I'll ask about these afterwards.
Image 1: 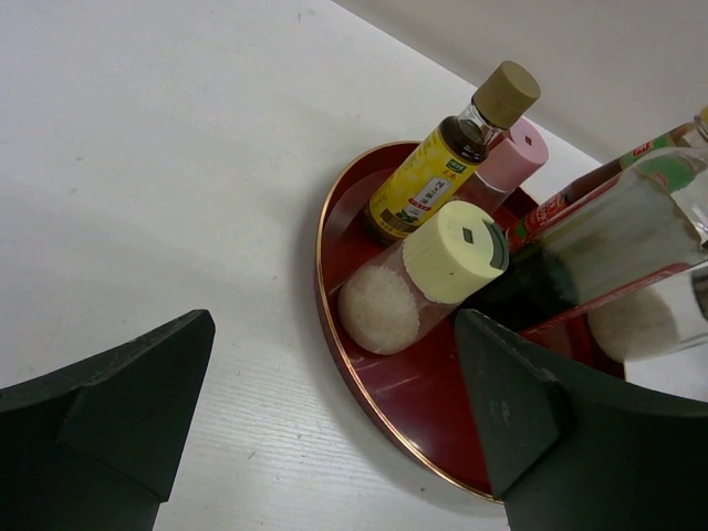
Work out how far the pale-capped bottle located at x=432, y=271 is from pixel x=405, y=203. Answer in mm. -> roughly 91 millimeters
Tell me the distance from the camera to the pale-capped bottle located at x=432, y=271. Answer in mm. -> Maybe 222 millimeters.
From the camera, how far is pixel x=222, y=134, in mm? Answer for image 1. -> 323 millimeters, roughly.
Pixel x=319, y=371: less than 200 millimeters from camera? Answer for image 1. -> No.
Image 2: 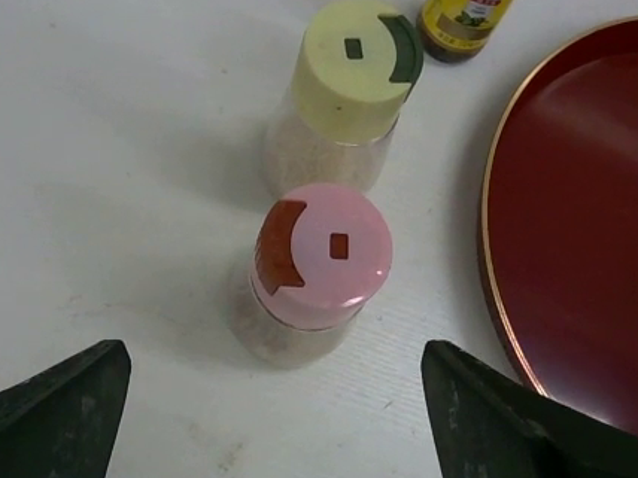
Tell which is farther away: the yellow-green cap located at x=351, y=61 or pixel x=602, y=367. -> It would be pixel x=602, y=367.
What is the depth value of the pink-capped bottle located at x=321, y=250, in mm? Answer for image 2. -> I'd say 200 millimeters.
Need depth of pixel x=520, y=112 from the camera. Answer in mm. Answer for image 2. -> About 354 millimeters.
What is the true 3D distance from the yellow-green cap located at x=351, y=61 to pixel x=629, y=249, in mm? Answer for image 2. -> Straight line: 217 millimeters.
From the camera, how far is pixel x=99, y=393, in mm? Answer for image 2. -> It's 125 millimeters away.
